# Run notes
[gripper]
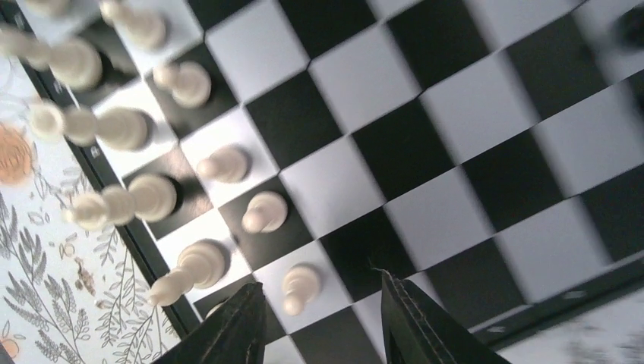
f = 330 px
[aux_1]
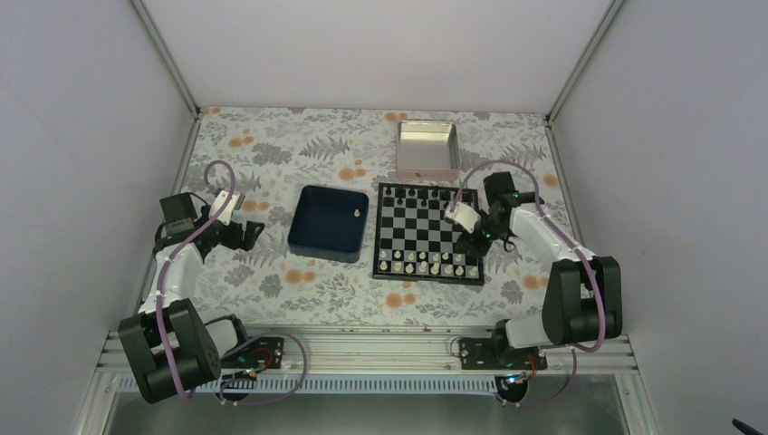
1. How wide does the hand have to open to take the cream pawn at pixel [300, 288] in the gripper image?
1.4 centimetres.
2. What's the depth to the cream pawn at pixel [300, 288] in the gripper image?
12.6 centimetres.
